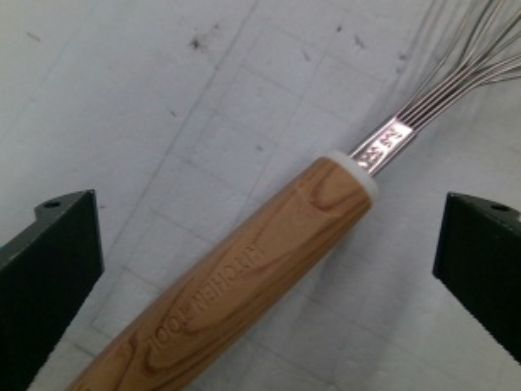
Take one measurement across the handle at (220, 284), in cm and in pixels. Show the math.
Physical size: about 2.2 cm
Edge pixels: (199, 261), (253, 320)
Size in pixels = sqrt((253 - 199)^2 + (320 - 261)^2) = 80 px
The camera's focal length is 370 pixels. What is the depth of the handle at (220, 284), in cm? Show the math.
Depth = focal length * physical size / size in pixels = 370 * 2.2 / 80 = 10.2 cm
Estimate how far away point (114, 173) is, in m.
0.122
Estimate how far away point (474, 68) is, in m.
0.136
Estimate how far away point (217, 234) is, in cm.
12.0
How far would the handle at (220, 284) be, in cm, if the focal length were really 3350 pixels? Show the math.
Depth = focal length * physical size / size in pixels = 3350 * 2.2 / 80 = 92.1 cm
